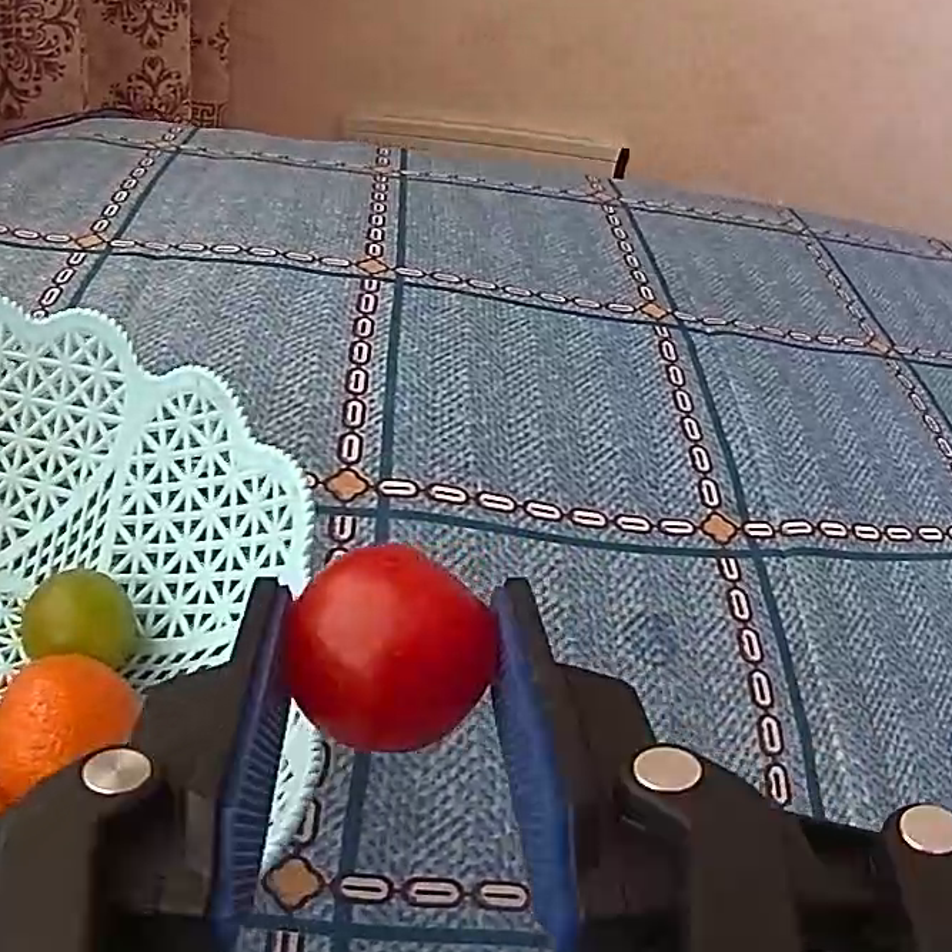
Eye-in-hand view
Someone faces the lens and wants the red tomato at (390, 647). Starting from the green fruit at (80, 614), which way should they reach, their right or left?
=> Left.
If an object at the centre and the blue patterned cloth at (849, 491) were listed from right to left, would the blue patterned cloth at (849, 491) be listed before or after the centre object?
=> Before.
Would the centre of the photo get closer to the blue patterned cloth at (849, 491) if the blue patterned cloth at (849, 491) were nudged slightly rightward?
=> No.
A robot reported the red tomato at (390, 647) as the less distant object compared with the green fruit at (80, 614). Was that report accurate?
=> Yes.
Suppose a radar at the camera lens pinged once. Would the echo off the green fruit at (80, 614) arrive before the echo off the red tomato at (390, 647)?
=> No.
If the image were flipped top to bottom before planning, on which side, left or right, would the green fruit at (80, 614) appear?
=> Left.
